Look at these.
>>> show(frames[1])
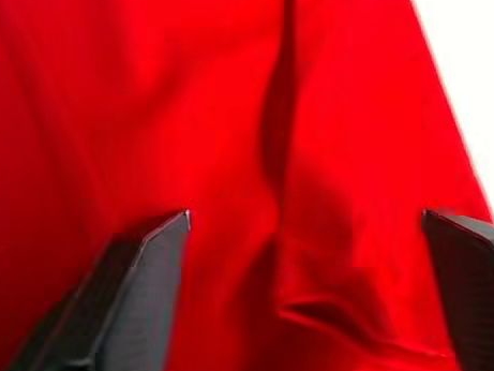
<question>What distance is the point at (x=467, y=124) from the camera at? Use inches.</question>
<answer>5.5in</answer>
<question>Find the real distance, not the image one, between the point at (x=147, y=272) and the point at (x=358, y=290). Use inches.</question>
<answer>2.1in</answer>
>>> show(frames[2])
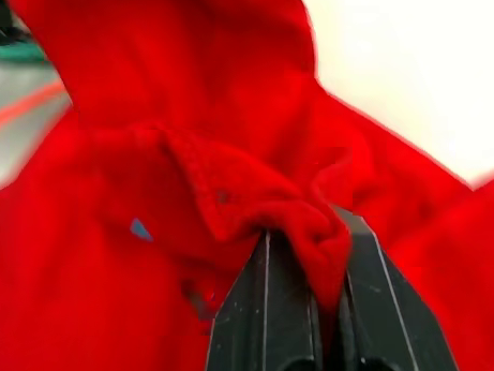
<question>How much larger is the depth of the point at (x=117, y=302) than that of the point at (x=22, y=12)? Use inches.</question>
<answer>1.1in</answer>
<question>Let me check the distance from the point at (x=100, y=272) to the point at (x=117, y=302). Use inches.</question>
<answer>0.6in</answer>
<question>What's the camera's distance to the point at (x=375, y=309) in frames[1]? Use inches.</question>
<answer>4.0in</answer>
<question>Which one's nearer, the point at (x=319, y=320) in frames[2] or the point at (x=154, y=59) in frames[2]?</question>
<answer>the point at (x=319, y=320) in frames[2]</answer>
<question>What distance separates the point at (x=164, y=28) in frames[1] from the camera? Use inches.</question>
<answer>4.5in</answer>
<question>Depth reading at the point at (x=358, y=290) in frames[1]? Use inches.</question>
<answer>4.0in</answer>
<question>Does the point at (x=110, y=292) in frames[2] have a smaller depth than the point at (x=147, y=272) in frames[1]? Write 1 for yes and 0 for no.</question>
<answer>0</answer>
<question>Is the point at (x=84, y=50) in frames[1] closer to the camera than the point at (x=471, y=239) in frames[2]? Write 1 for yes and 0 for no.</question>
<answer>1</answer>
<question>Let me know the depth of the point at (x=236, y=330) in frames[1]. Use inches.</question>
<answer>3.8in</answer>
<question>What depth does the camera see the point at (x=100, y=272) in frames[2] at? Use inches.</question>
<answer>7.2in</answer>
